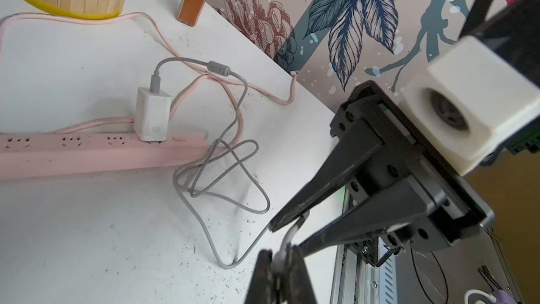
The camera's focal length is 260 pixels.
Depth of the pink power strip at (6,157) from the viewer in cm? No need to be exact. 24 cm, roughly.
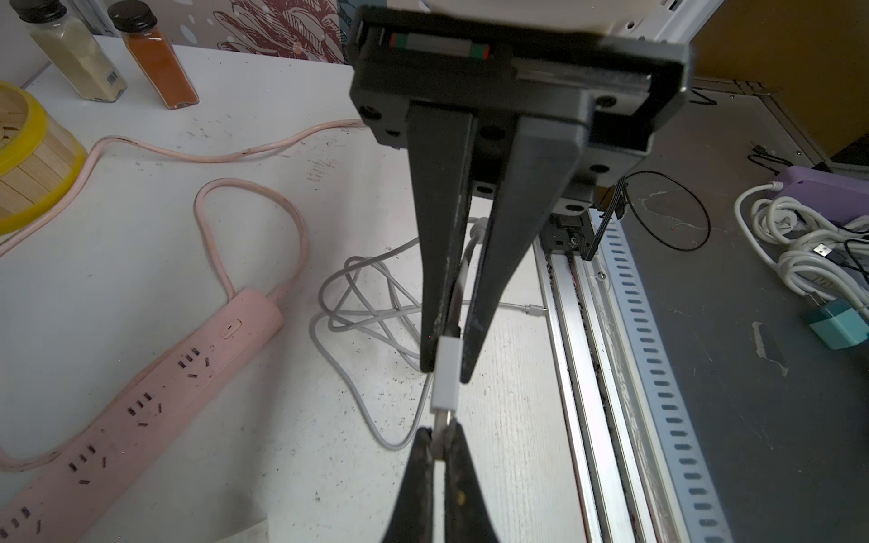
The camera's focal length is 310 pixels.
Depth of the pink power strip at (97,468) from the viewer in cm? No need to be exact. 22 cm, roughly.
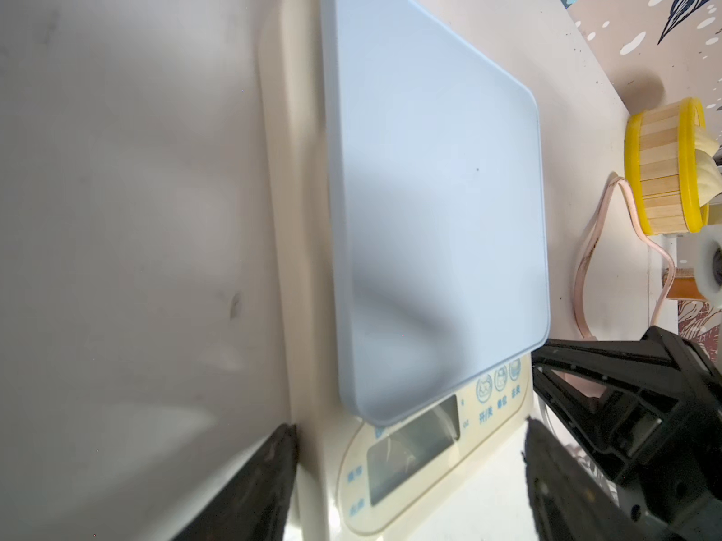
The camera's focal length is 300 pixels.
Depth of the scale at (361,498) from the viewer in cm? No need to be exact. 10 cm, roughly.
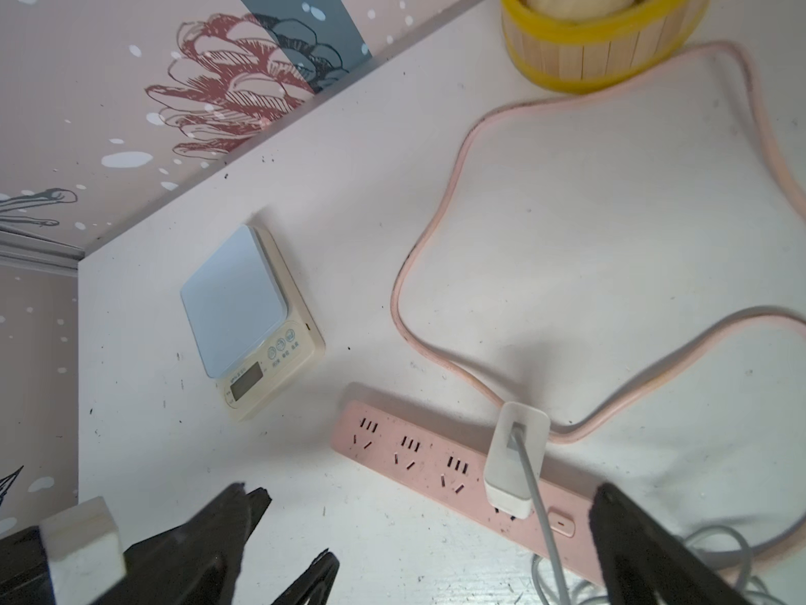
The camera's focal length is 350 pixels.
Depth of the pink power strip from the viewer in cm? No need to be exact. 30 cm, roughly.
